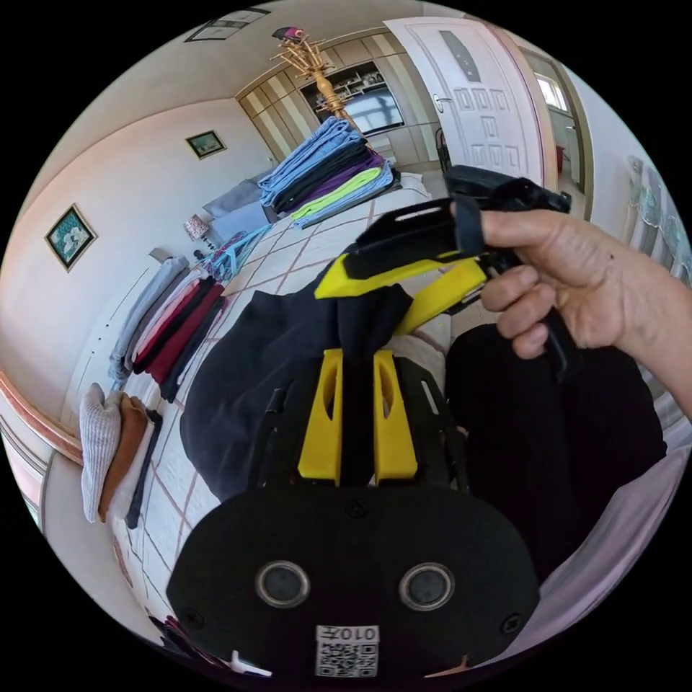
sensor-to-spot at pixel column 184, row 344 distance (centimetres) ... 49.7
nearest pick (the spot at pixel column 349, row 183, the spot at pixel column 423, row 435) ... spot at pixel column 423, row 435
the spot at pixel column 404, row 468 range from camera (centimetres) ... 6.2
sensor-to-spot at pixel column 263, row 256 distance (centimetres) ... 75.2
depth of the spot at pixel column 282, row 244 (centimetres) ... 72.6
the spot at pixel column 195, row 314 depth estimate (centimetres) ... 51.6
